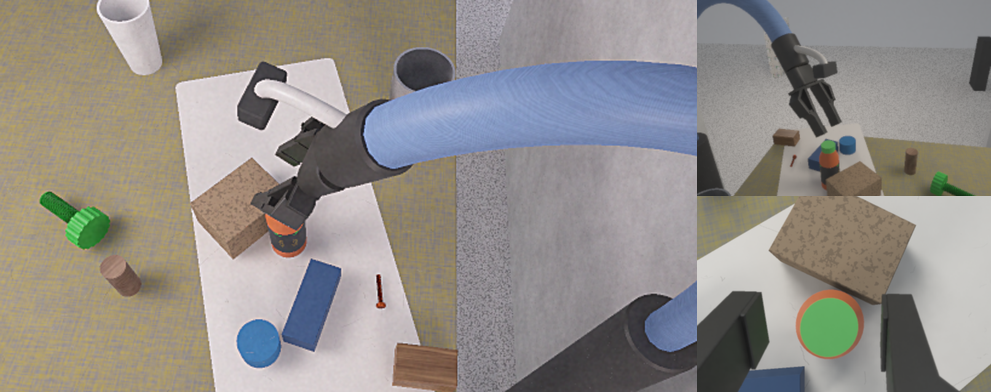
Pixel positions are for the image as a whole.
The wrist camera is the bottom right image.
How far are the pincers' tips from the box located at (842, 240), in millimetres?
My estimate: 112 millimetres.
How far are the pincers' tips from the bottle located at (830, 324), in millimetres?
My estimate: 37 millimetres.
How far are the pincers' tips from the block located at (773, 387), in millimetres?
My estimate: 133 millimetres.
